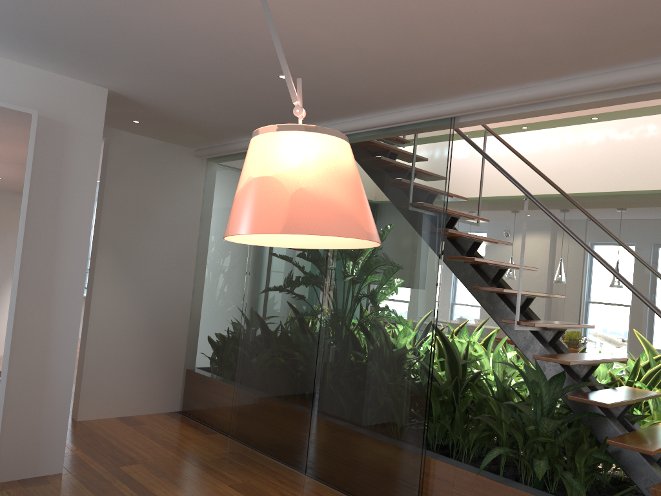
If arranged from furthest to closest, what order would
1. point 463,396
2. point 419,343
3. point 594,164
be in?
1. point 594,164
2. point 463,396
3. point 419,343

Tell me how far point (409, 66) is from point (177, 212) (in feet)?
9.69

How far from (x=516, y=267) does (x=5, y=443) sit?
10.5 feet

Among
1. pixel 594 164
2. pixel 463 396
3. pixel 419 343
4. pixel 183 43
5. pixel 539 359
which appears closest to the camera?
pixel 183 43

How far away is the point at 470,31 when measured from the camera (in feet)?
7.47

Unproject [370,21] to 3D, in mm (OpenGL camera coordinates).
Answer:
(161, 900, -2278)

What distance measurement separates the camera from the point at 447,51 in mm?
2498

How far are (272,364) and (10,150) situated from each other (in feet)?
7.14

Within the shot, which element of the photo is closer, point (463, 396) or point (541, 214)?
point (463, 396)

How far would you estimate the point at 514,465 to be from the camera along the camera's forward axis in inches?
130

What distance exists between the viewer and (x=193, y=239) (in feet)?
17.0

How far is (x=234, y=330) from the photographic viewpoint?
4.62 metres

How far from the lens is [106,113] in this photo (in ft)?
13.7

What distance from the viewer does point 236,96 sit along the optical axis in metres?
3.45

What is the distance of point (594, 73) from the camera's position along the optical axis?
257cm

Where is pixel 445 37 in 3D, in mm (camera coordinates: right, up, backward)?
(472, 866, -2359)

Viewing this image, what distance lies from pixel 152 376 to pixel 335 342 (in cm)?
204

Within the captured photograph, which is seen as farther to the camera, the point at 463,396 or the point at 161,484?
the point at 463,396

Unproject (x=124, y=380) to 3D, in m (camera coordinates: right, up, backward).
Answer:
(-1.72, -1.10, -4.76)

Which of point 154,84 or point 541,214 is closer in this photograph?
point 154,84

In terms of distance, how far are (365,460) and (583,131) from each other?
11.4 feet

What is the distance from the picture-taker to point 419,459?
315cm

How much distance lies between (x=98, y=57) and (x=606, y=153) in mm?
4040
